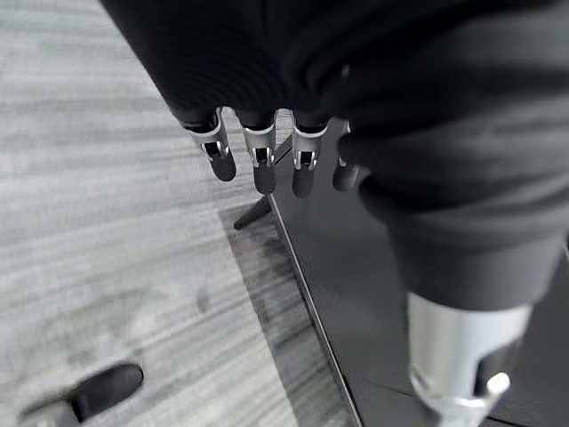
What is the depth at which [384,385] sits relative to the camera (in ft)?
1.373

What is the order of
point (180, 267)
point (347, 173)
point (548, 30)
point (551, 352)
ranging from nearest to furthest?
point (548, 30) < point (347, 173) < point (551, 352) < point (180, 267)

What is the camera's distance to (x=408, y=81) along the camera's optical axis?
0.164 feet

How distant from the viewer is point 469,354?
0.075m

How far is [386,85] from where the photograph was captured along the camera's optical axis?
0.053 m

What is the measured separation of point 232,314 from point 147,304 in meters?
0.175

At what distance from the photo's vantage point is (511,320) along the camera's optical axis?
0.221 feet

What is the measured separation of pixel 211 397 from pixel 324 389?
0.955ft

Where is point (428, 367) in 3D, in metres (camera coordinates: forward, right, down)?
(0.086, 0.042, 0.042)

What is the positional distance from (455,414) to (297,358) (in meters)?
0.649

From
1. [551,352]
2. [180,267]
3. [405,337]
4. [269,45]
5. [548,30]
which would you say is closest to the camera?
[548,30]

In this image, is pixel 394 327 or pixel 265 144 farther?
pixel 394 327

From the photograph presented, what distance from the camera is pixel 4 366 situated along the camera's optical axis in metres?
0.430

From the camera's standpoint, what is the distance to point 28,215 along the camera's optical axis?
495 mm

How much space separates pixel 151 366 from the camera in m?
0.528

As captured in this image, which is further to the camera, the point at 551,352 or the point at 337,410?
the point at 337,410

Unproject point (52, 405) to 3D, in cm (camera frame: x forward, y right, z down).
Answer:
(44.7, -38.2, 28.1)

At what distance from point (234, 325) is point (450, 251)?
0.623 m

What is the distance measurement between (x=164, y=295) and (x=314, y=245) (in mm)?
332

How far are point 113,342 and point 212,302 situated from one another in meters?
0.186

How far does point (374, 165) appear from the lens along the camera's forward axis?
6.4 cm

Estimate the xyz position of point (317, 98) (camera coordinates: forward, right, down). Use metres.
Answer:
(0.074, 0.007, -0.035)

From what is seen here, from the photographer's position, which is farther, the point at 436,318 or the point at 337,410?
the point at 337,410
